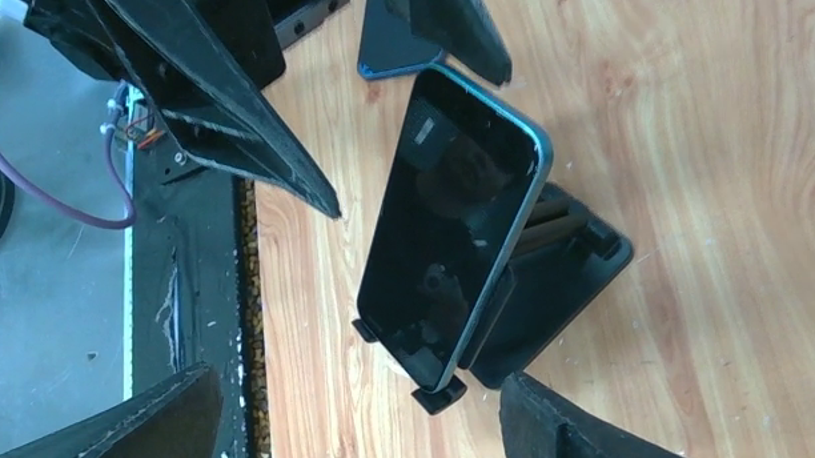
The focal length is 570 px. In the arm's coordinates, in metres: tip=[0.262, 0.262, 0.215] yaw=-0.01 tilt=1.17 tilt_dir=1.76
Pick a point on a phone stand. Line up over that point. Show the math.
Phone stand: at (571, 253)
Spot straight below the gripper: (524, 420)
Gap right in the image ≈ 0.034 m
Gap up in the image ≈ 0.091 m
Image right, in the arm's axes = (cos(yaw), sin(yaw)) = (cos(-0.01), sin(-0.01)) = (1.000, -0.010)
Image up, in the arm's axes = (-sin(yaw), cos(yaw)) = (0.010, 1.000)
Move = gap right × image right + gap up × image up = 0.034 × (1.000, -0.010) + 0.091 × (0.010, 1.000) = (0.035, 0.091) m
Target = tip + move = (0.262, 0.262) + (0.035, 0.091) = (0.297, 0.353) m
Length of the move = √(0.035² + 0.091²) = 0.097 m
Already lined up (within 0.02 m)? 0.097 ≥ 0.02, so no
